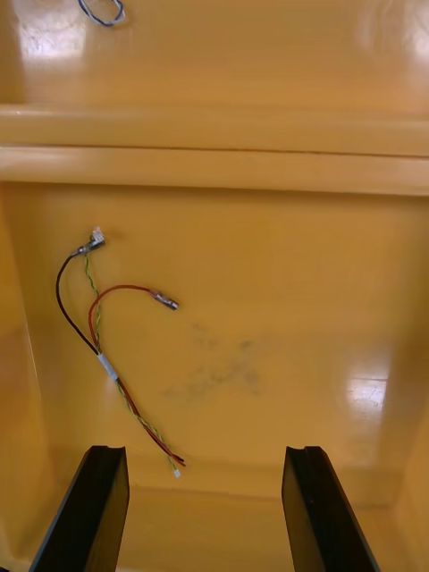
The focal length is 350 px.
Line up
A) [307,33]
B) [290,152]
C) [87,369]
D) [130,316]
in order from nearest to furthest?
[290,152] < [307,33] < [130,316] < [87,369]

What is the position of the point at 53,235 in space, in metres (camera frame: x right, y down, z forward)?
(-0.100, -0.033, 0.229)

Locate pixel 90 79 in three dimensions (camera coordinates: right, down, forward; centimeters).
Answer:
(-6.5, -11.5, 19.4)

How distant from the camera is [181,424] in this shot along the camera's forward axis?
28.2 cm

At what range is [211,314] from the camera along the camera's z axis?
24.3 cm

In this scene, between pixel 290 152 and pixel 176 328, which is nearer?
pixel 290 152

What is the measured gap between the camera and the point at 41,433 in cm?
29.1

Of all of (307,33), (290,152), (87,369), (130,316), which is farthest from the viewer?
(87,369)

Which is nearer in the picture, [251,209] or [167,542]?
[251,209]

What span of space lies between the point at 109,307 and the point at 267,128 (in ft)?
0.525

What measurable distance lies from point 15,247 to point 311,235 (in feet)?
0.634

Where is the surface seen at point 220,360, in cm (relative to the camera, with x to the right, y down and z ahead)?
(1.0, 5.4, 25.6)

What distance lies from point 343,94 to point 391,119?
64 mm

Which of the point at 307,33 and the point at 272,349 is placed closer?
the point at 307,33

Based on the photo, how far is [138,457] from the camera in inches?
11.76

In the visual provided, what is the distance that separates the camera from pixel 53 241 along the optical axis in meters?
0.231

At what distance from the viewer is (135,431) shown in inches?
11.33

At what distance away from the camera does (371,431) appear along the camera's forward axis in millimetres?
273

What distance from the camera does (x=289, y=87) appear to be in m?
0.190

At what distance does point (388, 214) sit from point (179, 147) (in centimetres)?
13.8

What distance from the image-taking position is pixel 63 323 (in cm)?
25.4

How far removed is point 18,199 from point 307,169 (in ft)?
0.586

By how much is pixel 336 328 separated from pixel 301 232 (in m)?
0.073
